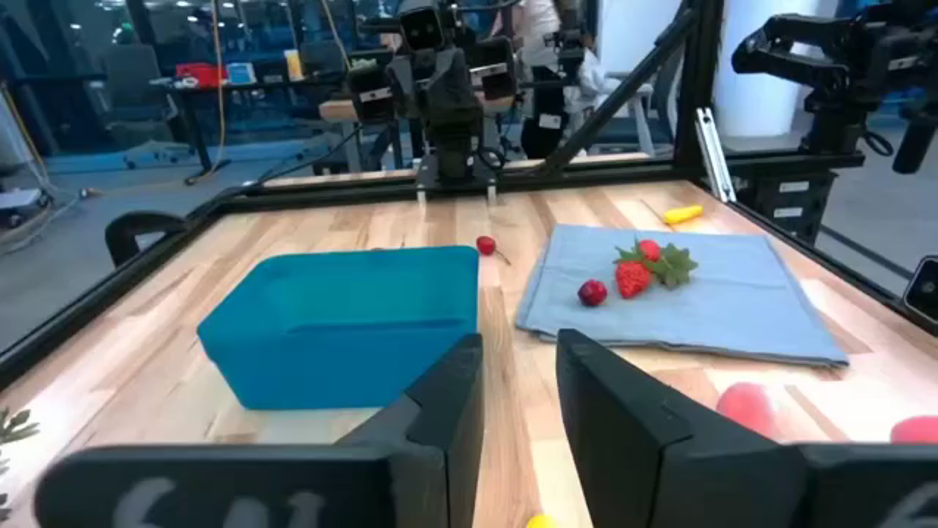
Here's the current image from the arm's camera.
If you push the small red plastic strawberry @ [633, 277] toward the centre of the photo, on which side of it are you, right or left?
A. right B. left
A
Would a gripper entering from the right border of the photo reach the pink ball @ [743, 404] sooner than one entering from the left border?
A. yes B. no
A
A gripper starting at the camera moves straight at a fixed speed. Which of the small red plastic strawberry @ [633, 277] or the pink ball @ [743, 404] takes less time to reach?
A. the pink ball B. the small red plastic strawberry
A
